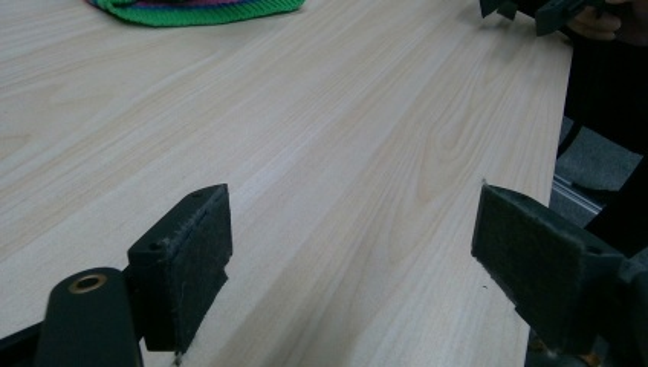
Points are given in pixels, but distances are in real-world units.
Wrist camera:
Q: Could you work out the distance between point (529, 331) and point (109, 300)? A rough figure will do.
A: 169 mm.
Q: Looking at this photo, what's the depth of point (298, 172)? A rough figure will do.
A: 175 mm.
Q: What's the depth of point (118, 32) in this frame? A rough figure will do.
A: 207 mm.
